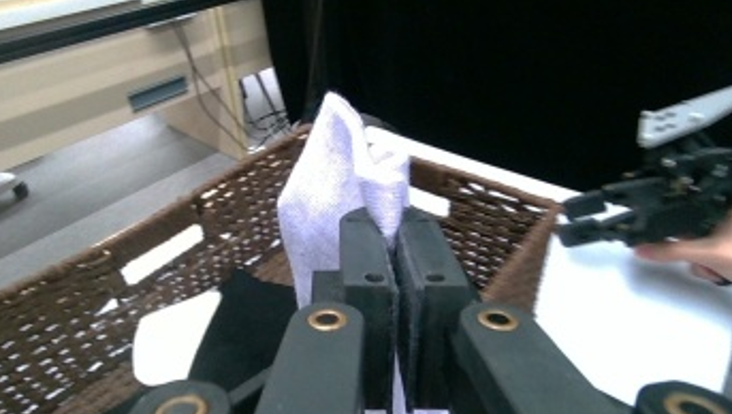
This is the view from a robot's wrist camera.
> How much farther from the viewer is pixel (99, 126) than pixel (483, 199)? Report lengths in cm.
Close to 104.9 centimeters.
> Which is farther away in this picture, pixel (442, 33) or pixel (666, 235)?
The farther one is pixel (442, 33).
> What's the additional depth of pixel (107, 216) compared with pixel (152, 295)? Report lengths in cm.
Close to 122.2 centimeters.
